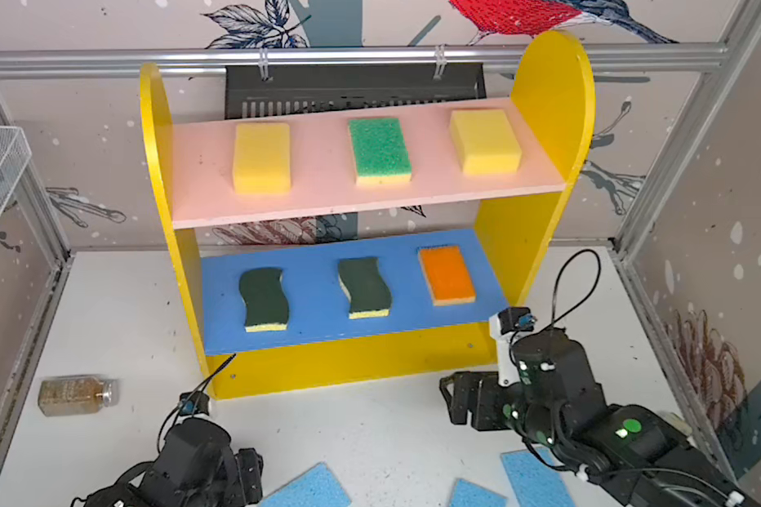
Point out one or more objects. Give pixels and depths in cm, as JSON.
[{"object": "orange sponge", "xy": [449, 282], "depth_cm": 96.7}, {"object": "green yellow sponge", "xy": [380, 159], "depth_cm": 73.9}, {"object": "pink upper shelf board", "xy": [321, 166], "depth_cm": 75.8}, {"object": "yellow shelf frame", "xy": [563, 100], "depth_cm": 68.1}, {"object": "black vent panel", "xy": [251, 92], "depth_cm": 95.6}, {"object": "seasoning jar", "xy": [68, 395], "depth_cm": 96.1}]
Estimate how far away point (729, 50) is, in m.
0.923
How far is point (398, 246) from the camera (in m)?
1.015
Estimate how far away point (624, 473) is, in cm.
52.1
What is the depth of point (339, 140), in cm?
78.2
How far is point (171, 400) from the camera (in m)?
1.007
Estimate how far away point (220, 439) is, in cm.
64.1
